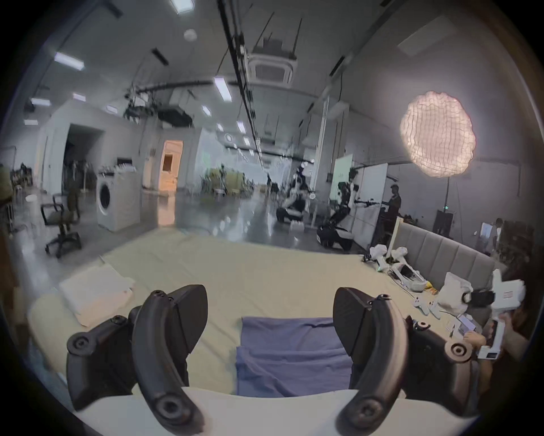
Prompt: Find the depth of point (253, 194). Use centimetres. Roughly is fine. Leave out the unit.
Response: 721

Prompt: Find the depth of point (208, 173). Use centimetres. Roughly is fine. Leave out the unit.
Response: 696

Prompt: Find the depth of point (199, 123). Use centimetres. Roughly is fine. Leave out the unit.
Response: 628

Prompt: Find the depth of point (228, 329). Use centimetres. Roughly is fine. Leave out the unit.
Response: 39

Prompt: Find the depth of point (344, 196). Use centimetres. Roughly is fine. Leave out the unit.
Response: 280

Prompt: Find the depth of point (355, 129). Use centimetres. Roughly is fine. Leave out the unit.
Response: 659

